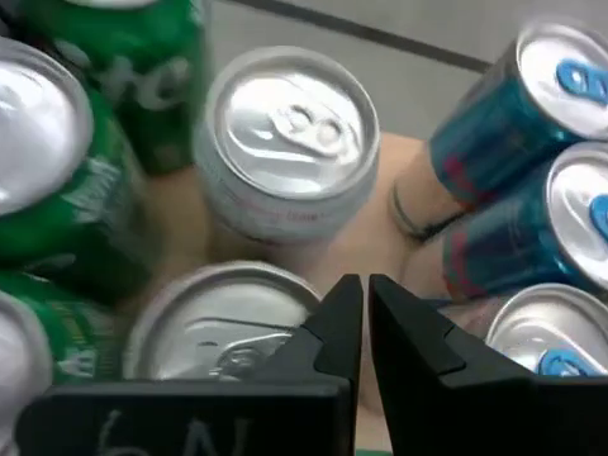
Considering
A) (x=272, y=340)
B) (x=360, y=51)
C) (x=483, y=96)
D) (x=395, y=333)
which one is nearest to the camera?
(x=395, y=333)

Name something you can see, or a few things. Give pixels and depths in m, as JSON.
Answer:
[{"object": "silver can tops", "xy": [291, 120], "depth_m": 0.131}]

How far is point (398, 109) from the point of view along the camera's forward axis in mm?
1494

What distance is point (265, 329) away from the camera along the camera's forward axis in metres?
0.110

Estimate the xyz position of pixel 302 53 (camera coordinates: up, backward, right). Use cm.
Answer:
(5.9, -13.8, 0.0)

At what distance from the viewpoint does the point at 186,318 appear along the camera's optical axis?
10.8cm

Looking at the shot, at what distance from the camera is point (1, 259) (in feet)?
0.393

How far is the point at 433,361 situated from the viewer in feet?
0.203

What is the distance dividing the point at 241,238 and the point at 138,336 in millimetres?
54

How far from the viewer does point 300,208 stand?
0.413 feet

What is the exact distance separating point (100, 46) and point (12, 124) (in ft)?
0.135

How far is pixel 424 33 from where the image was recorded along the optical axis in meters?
1.636

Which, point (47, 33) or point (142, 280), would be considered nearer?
point (47, 33)

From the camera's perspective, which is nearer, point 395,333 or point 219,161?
point 395,333

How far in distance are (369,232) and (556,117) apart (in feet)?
0.439

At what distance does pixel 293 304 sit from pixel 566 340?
0.280 ft

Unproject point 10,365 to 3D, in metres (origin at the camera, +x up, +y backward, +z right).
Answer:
(-0.031, -0.097, -0.065)

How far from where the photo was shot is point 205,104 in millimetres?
128
